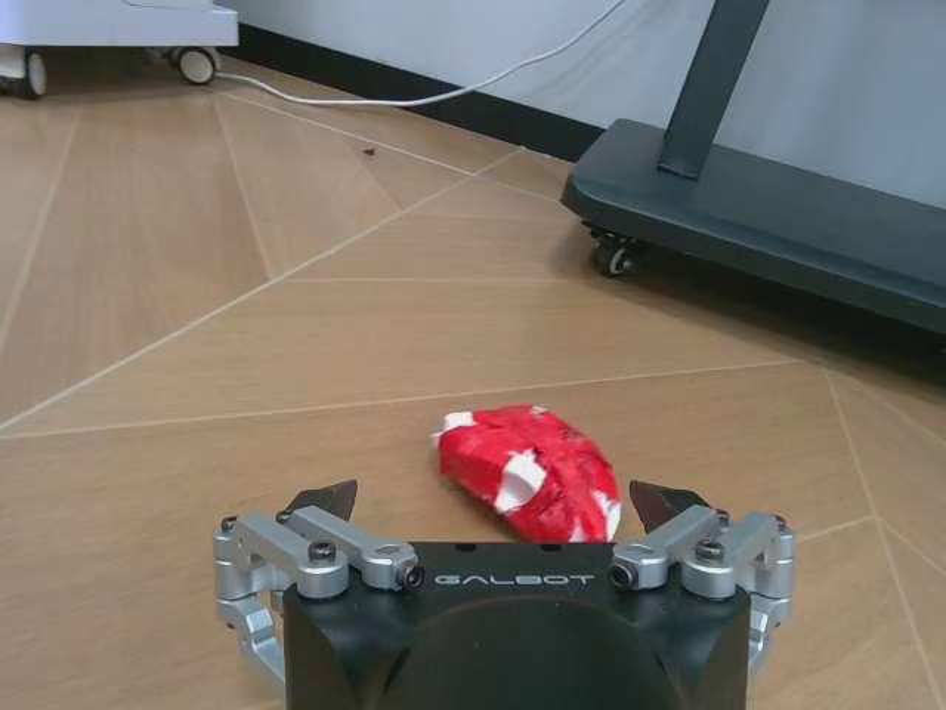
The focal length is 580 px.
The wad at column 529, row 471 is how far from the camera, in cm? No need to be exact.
24 centimetres
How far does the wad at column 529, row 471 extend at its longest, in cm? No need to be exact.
9 centimetres
